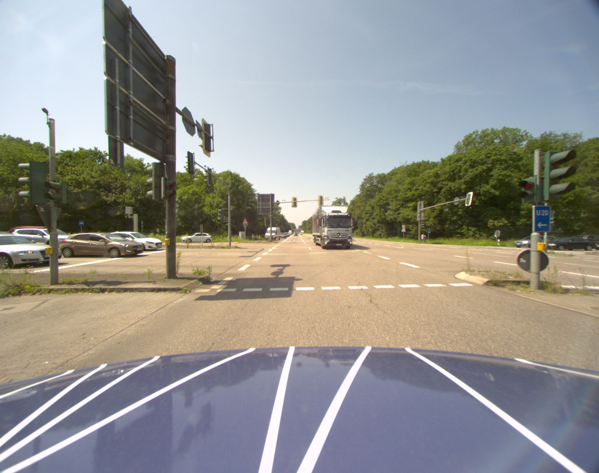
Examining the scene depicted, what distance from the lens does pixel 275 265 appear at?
1106 centimetres

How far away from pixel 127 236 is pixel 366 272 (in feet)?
59.1

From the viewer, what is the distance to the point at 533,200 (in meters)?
5.47

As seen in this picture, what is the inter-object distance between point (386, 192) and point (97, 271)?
59.1 metres

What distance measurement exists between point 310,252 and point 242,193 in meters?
32.6

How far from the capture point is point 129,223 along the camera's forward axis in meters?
35.1

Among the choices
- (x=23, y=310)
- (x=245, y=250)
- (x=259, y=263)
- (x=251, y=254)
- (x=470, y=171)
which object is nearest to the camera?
(x=23, y=310)

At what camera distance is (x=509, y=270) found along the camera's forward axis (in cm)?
999

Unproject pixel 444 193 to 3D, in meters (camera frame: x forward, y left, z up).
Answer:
(40.79, -25.59, 7.70)

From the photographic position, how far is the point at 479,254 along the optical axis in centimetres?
1727

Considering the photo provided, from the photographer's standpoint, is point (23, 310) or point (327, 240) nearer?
point (23, 310)

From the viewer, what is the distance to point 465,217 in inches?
1564

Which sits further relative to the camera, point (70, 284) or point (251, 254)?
point (251, 254)

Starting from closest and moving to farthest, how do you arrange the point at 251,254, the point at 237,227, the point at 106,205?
the point at 251,254, the point at 106,205, the point at 237,227

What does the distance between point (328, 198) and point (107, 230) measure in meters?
34.3

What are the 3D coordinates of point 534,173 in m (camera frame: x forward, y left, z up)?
(37.06, -37.32, 10.00)

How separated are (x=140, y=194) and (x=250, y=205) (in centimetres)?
2307

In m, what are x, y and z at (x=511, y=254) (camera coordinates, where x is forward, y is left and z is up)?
(17.60, -15.98, -1.38)

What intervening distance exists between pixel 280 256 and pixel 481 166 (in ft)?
128

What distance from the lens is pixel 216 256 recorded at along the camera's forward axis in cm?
1493

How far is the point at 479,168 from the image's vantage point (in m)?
36.9

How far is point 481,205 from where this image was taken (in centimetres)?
3957
